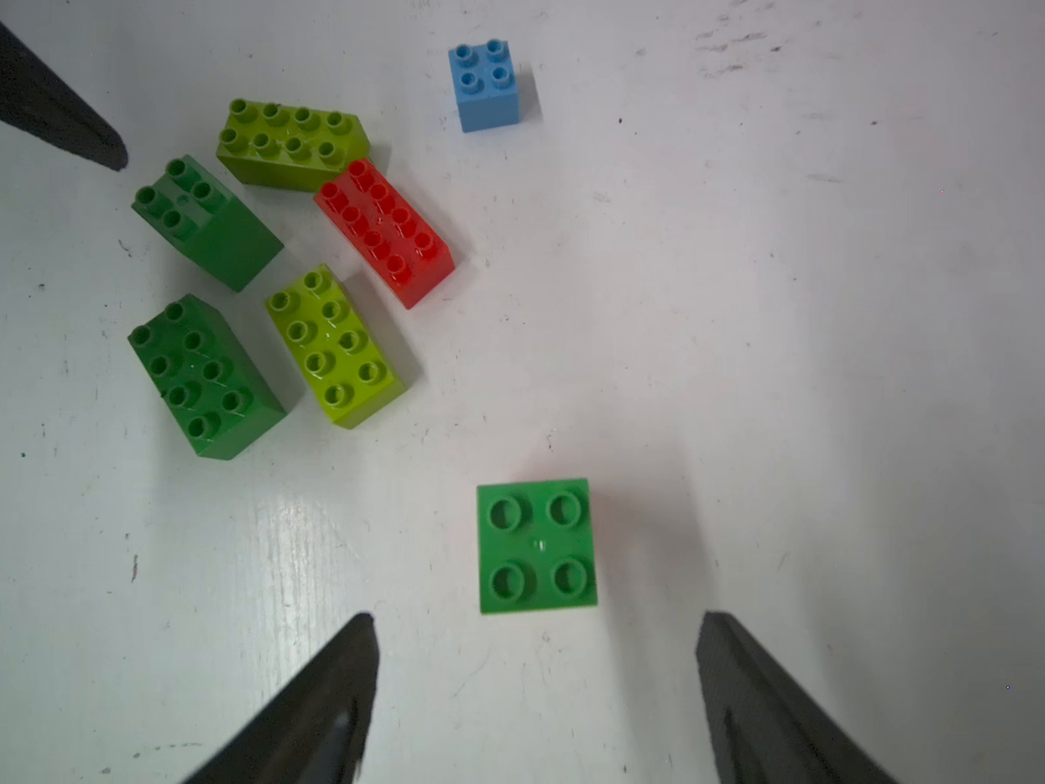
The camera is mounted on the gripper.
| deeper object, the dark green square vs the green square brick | the dark green square |
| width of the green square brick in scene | 3.2 centimetres |
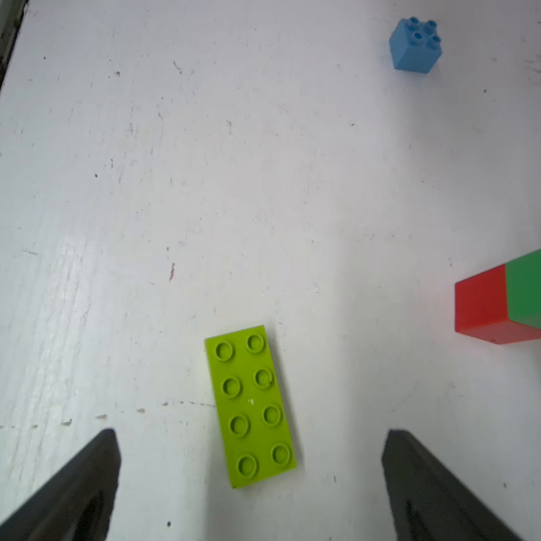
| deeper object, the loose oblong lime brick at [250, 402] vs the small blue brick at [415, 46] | the small blue brick |
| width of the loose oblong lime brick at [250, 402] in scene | 3.2 centimetres |
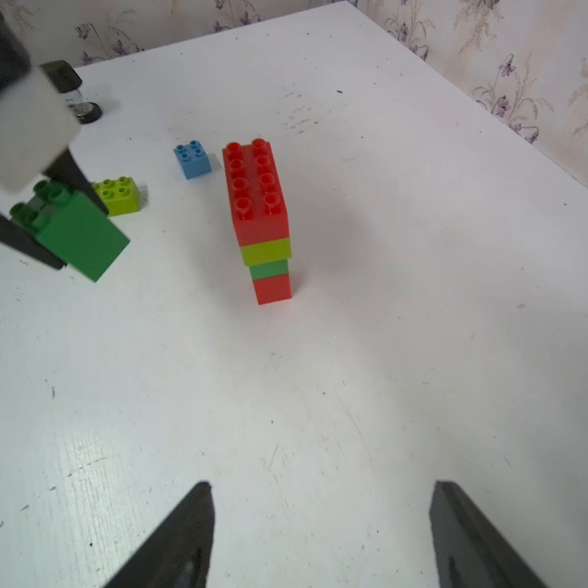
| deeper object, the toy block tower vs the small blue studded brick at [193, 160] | the small blue studded brick |
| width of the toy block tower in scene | 3.3 centimetres |
